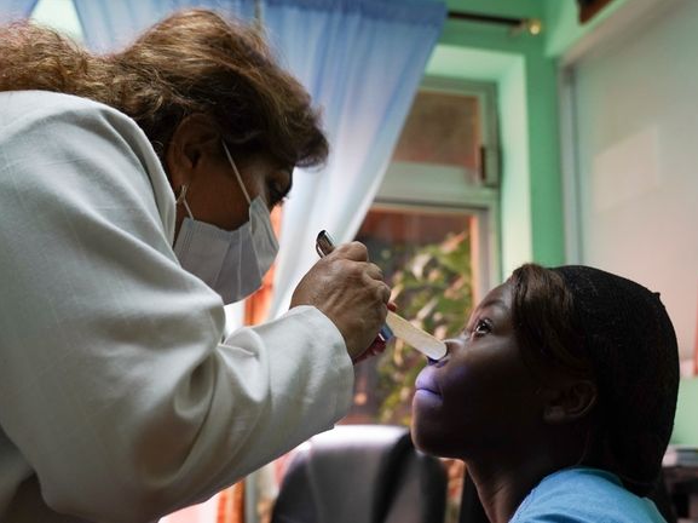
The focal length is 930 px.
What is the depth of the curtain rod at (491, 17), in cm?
295.9
